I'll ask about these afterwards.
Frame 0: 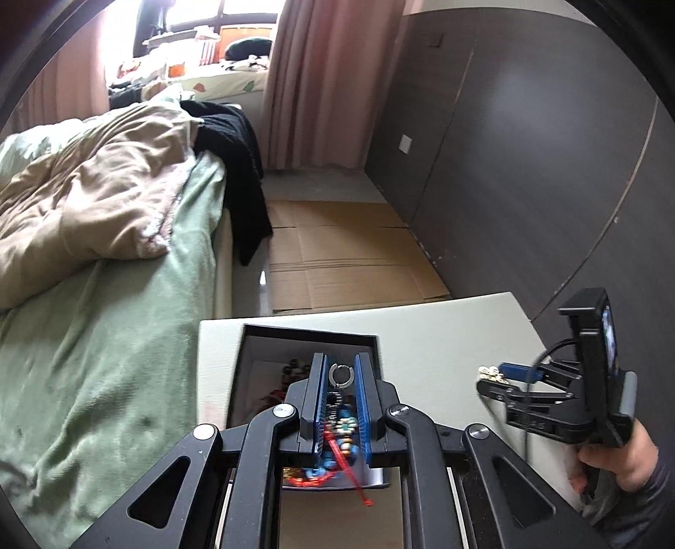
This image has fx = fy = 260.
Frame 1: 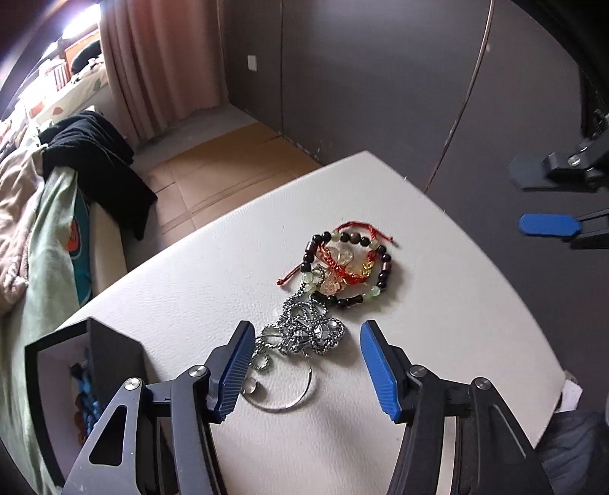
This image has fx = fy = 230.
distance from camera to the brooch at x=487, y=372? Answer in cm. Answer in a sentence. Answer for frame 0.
The z-distance from the camera to the brooch at x=487, y=372 is 25.5 centimetres.
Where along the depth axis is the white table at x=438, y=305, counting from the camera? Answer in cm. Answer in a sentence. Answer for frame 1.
From where the picture was taken, the white table at x=438, y=305 is about 15.9 centimetres away.
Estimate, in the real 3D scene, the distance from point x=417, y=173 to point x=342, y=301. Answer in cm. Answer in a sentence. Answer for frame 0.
The distance from point x=417, y=173 to point x=342, y=301 is 73.0 centimetres.
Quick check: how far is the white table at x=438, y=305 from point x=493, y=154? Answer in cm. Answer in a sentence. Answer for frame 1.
Taking depth into account, the white table at x=438, y=305 and point x=493, y=154 are 44.2 centimetres apart.
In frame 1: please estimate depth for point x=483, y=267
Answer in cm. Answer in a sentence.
The z-distance from the camera to point x=483, y=267 is 17.3 centimetres.
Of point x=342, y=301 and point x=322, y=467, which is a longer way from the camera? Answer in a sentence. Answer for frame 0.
Comparing point x=342, y=301 with point x=322, y=467, the object at greater depth is point x=342, y=301.
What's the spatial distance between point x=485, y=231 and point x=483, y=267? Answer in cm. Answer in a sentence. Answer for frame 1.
The real-world distance between point x=485, y=231 and point x=483, y=267 is approximately 41.1 centimetres.
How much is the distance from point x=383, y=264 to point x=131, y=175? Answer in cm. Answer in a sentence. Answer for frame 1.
The direct distance between point x=383, y=264 and point x=131, y=175 works out to 92.2 centimetres.
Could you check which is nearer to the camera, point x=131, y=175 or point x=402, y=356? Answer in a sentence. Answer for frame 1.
Measured from the camera, the closer of point x=131, y=175 and point x=402, y=356 is point x=402, y=356.
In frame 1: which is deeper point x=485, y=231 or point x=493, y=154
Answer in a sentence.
In terms of distance to the camera, between point x=485, y=231 and point x=493, y=154 the larger belongs to point x=485, y=231.
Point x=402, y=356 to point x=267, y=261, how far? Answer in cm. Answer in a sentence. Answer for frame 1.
Taking depth into account, point x=402, y=356 and point x=267, y=261 are 12.2 centimetres apart.
